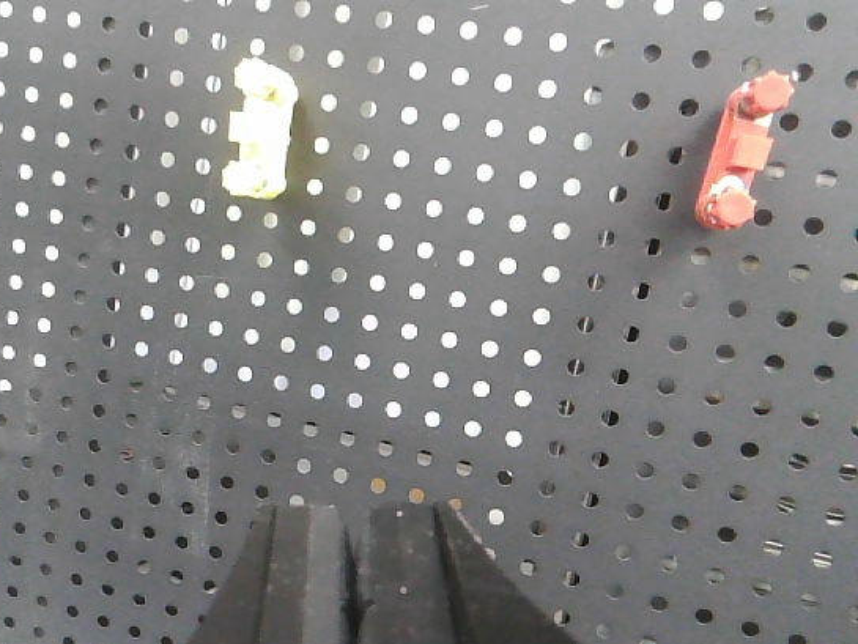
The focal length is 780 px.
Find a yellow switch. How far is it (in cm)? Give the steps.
Location: (258, 128)
Edges: (253, 199), (268, 63)
Size in pixels = sqrt((268 - 253)^2 + (199 - 63)^2) = 137 px
Real size ≈ 4.9 cm
Distance from the camera = focal length * real size / size in pixels = 780 * 4.9 / 137 = 27.9 cm
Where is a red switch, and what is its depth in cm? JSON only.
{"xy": [742, 151], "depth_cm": 25.3}
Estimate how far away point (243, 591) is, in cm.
9.1
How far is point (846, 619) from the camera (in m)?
0.287
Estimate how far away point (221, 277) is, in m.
0.326
